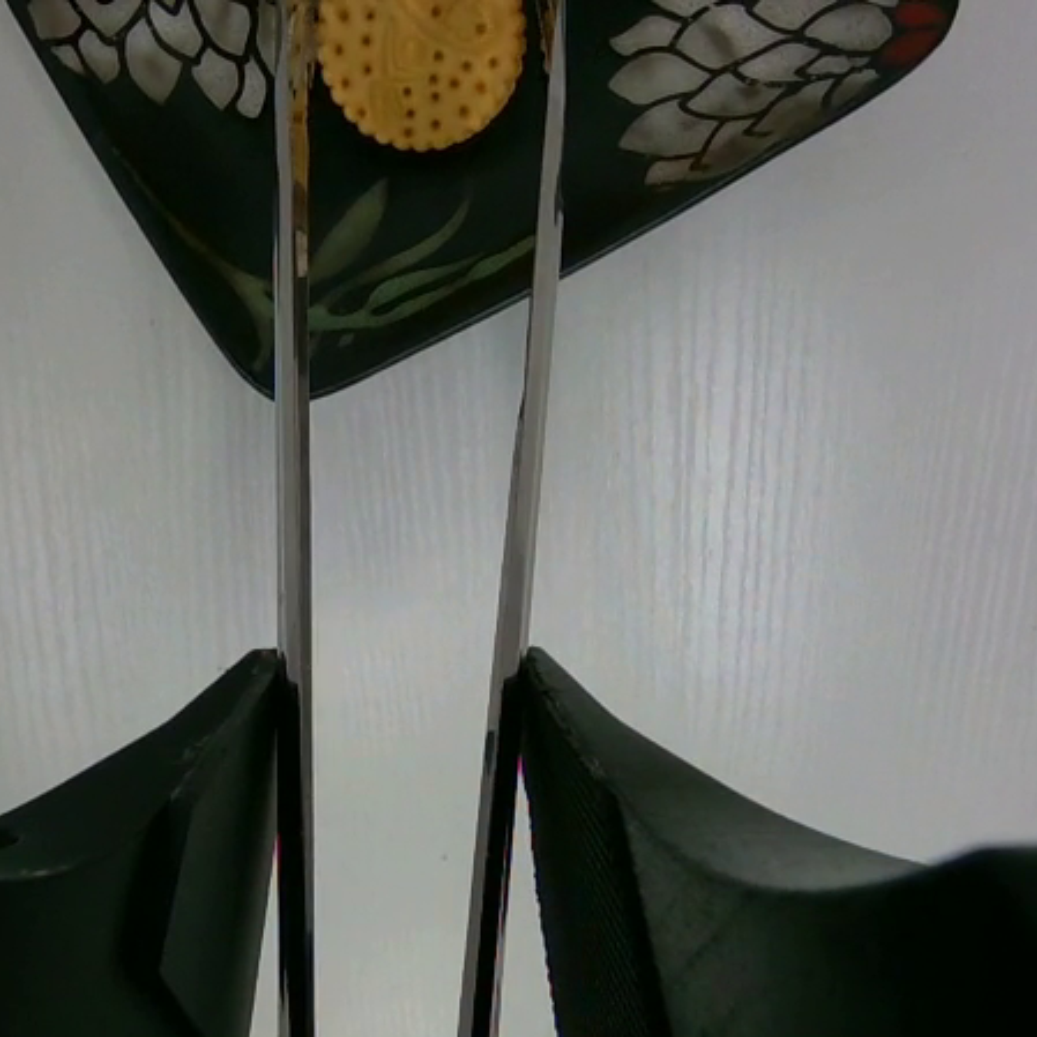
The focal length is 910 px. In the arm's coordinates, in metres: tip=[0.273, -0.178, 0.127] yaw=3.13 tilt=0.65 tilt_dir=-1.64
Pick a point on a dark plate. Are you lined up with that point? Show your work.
Dark plate: at (689, 91)
Going straight down, the gripper lands at: (382, 536)
Gap right in the image ~ 0.075 m
Gap up in the image ~ 0.114 m
Image right, in the arm's axes = (cos(yaw), sin(yaw)) = (cos(3.13), sin(3.13)) = (-1.000, 0.012)
Image up, in the arm's axes = (-sin(yaw), cos(yaw)) = (-0.012, -1.000)
Move = gap right * image right + gap up * image up = 0.075 * (-1.000, 0.012) + 0.114 * (-0.012, -1.000) = (-0.076, -0.113) m
New position = tip + move = (0.273, -0.178) + (-0.076, -0.113) = (0.197, -0.291) m
Length of the move = sqrt((-0.076)**2 + (-0.113)**2) = 0.136 m
Lined up (within 0.02 m)? 0.136 >= 0.02, so no
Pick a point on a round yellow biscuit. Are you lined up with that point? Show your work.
Round yellow biscuit: at (416, 70)
Going straight down, the gripper lands at: (382, 536)
Gap right in the image ~ 0.008 m
Gap up in the image ~ 0.115 m
Image right, in the arm's axes = (cos(yaw), sin(yaw)) = (cos(3.13), sin(3.13)) = (-1.000, 0.012)
Image up, in the arm's axes = (-sin(yaw), cos(yaw)) = (-0.012, -1.000)
Move = gap right * image right + gap up * image up = 0.008 * (-1.000, 0.012) + 0.115 * (-0.012, -1.000) = (-0.009, -0.115) m
New position = tip + move = (0.273, -0.178) + (-0.009, -0.115) = (0.264, -0.293) m
Length of the move = sqrt((-0.009)**2 + (-0.115)**2) = 0.115 m
Lined up (within 0.02 m)? 0.115 >= 0.02, so no
